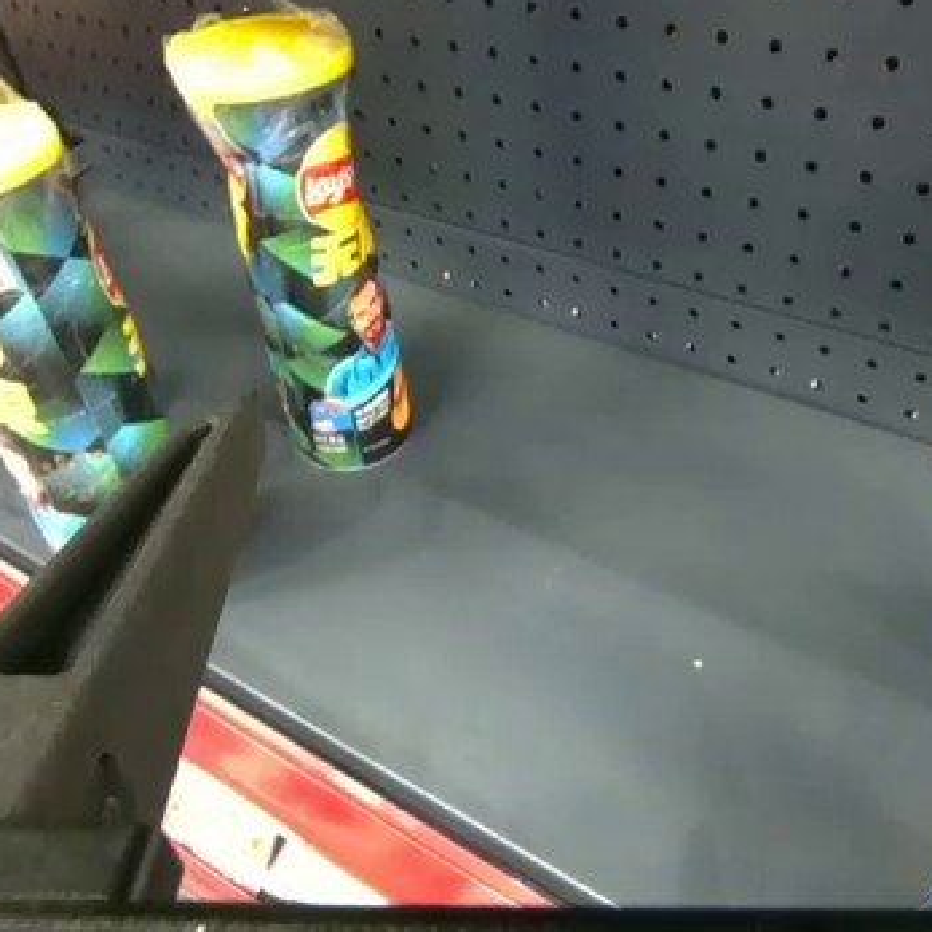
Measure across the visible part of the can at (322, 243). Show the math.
Real size ~ 20.9 cm
Endpoints: (246, 18), (393, 452)
Size in the image = sqrt((393 - 246)**2 + (452 - 18)**2) = 458 px
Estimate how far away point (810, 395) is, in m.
0.476
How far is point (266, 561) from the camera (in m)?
0.410
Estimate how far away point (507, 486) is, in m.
0.440
